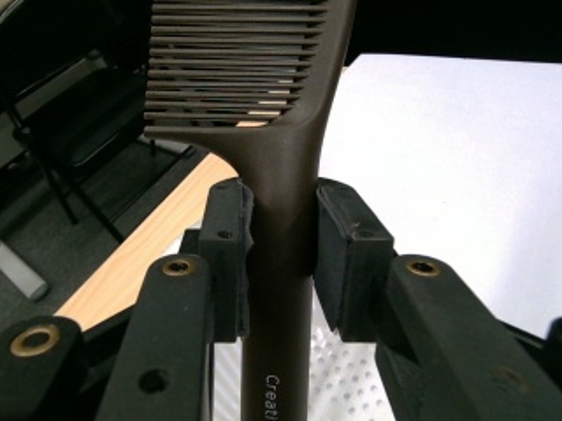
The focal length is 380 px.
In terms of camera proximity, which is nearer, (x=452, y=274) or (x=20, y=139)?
(x=452, y=274)

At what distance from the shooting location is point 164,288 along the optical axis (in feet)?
0.22

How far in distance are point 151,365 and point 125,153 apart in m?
1.79

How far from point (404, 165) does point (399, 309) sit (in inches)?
11.89

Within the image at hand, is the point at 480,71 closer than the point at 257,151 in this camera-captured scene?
No

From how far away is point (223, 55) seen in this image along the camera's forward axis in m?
0.10

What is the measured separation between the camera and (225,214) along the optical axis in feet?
0.28

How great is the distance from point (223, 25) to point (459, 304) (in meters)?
0.08

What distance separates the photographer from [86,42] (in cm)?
89.3

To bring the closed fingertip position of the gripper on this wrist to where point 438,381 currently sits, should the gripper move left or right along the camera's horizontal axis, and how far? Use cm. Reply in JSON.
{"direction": "right", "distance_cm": 2.1}

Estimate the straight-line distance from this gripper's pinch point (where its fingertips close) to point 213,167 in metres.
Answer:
0.35

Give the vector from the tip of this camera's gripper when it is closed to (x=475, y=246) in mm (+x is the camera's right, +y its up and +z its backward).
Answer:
(138, -24, -174)

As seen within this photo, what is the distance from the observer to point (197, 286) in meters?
0.07

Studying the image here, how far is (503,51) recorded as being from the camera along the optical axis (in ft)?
1.87

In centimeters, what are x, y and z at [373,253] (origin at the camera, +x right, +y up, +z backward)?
(1.9, -0.9, -8.0)

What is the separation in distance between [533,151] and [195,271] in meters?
0.35

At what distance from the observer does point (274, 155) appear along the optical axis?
0.315 feet

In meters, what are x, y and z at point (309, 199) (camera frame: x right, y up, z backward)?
(0.007, 0.003, -0.101)

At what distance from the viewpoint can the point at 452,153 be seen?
353 mm

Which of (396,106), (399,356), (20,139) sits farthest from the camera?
(20,139)

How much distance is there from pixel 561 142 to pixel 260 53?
339mm

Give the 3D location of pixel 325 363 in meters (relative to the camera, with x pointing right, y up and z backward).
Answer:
(0.028, -0.097, -0.243)

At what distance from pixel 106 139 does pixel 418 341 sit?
1087mm

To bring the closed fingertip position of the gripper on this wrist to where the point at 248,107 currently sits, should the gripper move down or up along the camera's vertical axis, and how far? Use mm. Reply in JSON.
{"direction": "up", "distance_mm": 29}

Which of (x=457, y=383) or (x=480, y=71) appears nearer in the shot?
(x=457, y=383)

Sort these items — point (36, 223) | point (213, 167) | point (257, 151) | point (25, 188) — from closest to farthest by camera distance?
1. point (257, 151)
2. point (213, 167)
3. point (36, 223)
4. point (25, 188)

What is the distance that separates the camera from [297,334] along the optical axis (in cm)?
10.3
